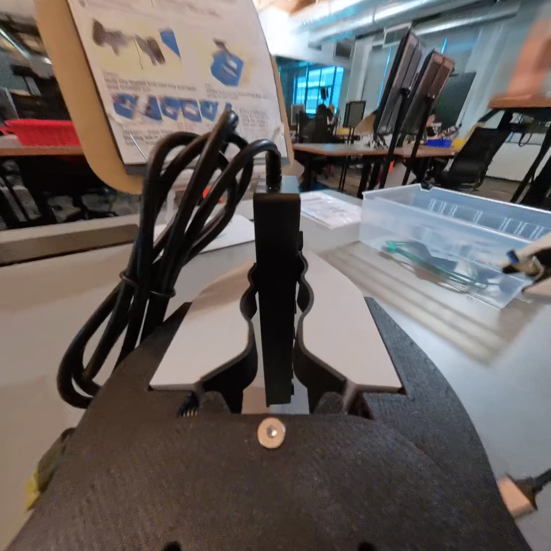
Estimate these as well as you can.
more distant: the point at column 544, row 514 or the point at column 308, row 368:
the point at column 544, row 514
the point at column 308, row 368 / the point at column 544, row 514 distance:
230 mm
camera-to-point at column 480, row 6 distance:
4304 mm
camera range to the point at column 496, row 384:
234 mm
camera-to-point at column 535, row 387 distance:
232 mm
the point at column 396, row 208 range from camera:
412 mm
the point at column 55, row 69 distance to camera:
272 mm
